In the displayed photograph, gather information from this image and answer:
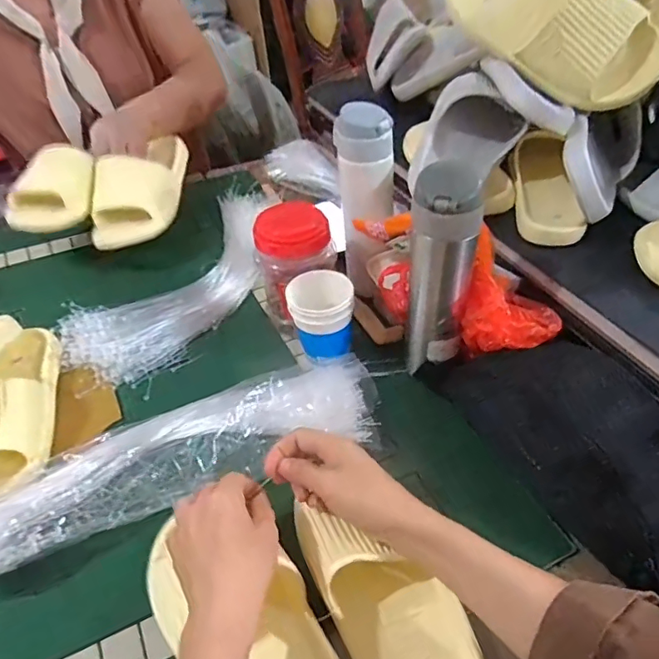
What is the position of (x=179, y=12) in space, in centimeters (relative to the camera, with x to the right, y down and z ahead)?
(-26.2, -56.0, 107.1)

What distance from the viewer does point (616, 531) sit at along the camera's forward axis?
1.322 ft

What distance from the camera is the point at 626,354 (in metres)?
0.48

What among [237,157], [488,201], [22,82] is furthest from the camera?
[237,157]

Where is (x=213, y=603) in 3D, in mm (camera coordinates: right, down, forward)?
(-71, 169, 312)

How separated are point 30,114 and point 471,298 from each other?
87.7 cm

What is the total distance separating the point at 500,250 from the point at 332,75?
161.7 centimetres

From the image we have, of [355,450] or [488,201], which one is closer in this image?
[355,450]

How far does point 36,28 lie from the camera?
992mm

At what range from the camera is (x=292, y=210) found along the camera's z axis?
2.043 ft

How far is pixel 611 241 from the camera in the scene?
564mm

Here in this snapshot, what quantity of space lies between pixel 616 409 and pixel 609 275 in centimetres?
16.4

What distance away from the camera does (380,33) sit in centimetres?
90.7

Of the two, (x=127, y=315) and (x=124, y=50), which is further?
(x=124, y=50)

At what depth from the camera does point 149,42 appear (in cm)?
107.1

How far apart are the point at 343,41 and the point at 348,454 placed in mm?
2055

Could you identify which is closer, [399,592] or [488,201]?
[399,592]

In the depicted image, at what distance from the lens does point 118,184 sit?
815 millimetres

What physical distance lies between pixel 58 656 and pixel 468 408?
0.41 meters

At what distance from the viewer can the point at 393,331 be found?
64.6 centimetres

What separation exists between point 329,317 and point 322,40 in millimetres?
1693

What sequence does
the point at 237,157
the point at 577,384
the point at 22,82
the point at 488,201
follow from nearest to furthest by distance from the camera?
the point at 577,384 → the point at 488,201 → the point at 22,82 → the point at 237,157

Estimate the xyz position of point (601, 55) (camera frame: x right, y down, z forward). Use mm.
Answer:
(293, -289, 581)
